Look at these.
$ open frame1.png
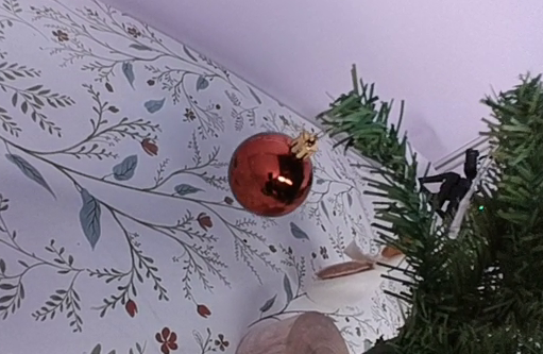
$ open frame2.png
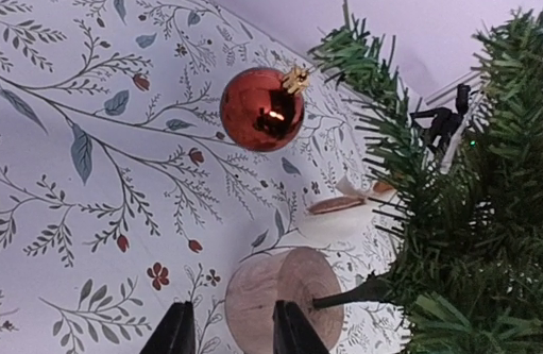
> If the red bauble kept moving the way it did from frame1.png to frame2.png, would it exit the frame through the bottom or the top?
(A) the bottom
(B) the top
B
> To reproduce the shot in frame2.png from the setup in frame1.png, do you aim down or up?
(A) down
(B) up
A
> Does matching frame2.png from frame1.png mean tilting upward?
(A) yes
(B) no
B
